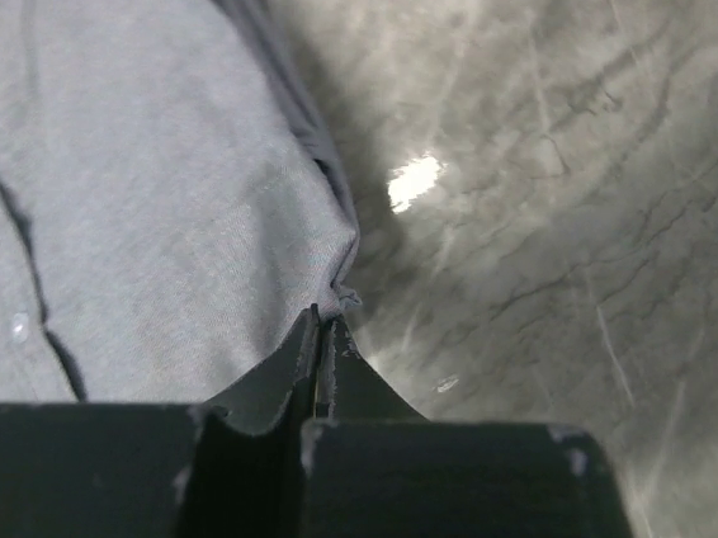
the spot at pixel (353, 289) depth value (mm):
175
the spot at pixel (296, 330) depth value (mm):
125
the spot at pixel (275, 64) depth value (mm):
163
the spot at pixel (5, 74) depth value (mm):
183
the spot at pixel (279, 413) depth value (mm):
74
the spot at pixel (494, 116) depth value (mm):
148
